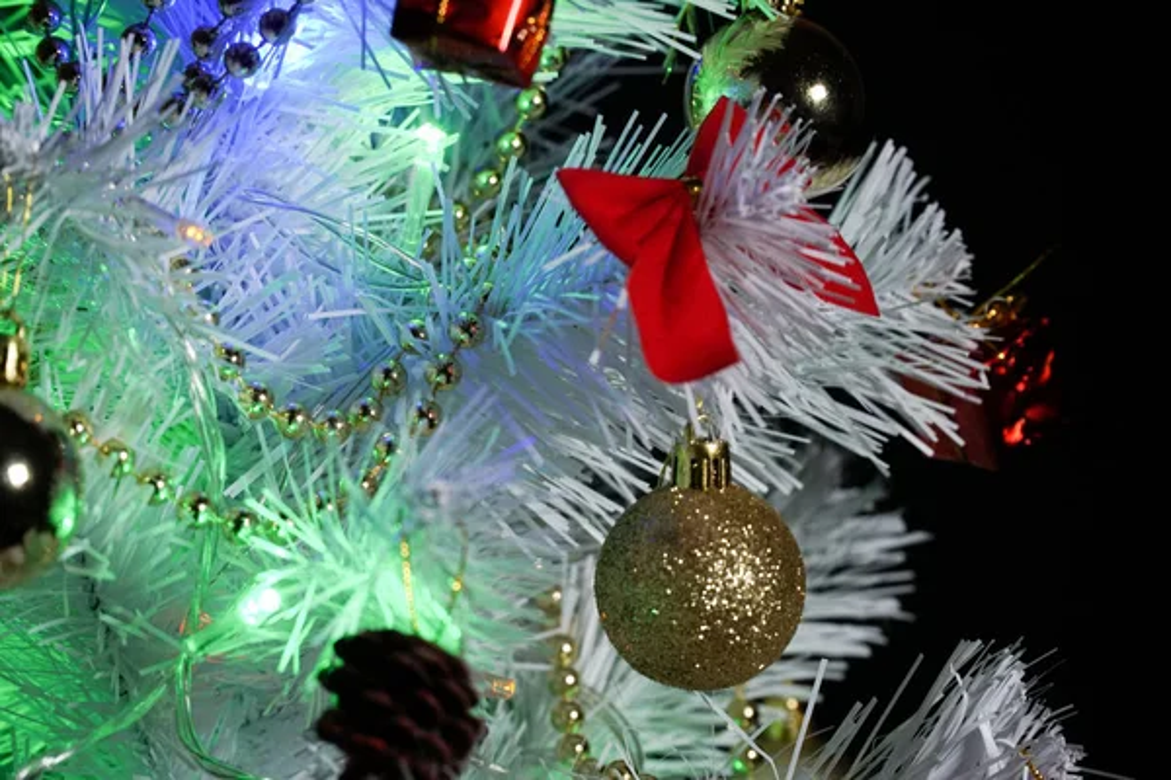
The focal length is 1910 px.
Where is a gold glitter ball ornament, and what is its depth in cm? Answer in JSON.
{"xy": [699, 578], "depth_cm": 35.6}
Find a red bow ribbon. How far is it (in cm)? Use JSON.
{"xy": [682, 258], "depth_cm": 33.4}
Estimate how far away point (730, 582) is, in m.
0.36
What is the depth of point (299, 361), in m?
0.38
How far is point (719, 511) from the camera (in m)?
0.36
